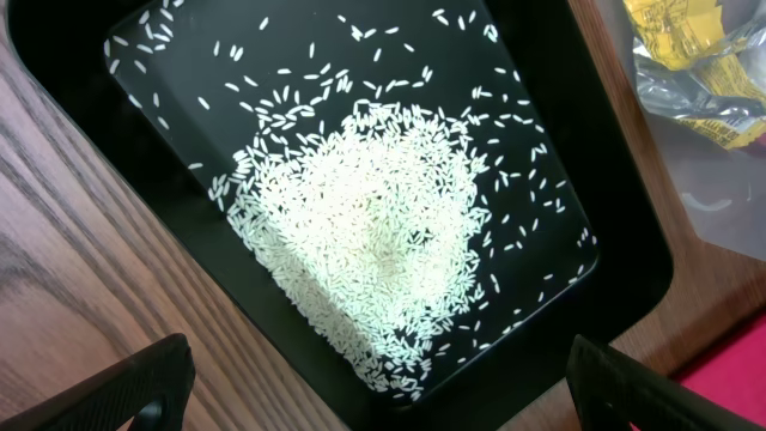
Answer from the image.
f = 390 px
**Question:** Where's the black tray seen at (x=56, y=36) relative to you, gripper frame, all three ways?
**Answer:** 11.9 centimeters to the left, then 6.9 centimeters up, then 8.5 centimeters forward

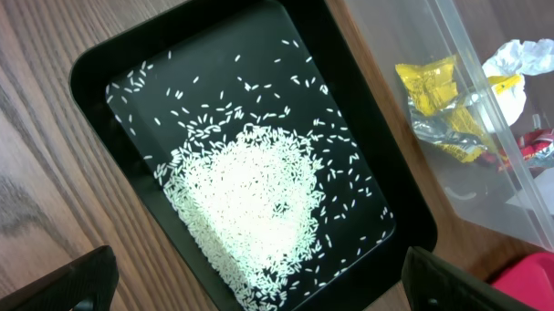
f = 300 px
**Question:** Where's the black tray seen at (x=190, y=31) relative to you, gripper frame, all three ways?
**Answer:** 5.5 centimeters to the left, then 5.9 centimeters up, then 17.7 centimeters forward

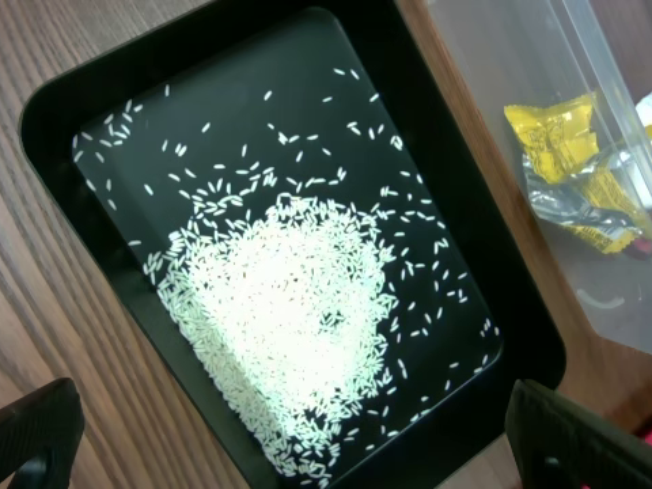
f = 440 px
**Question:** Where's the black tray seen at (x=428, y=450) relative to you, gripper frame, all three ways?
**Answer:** 7.7 centimeters to the right, then 14.7 centimeters down, then 10.7 centimeters forward

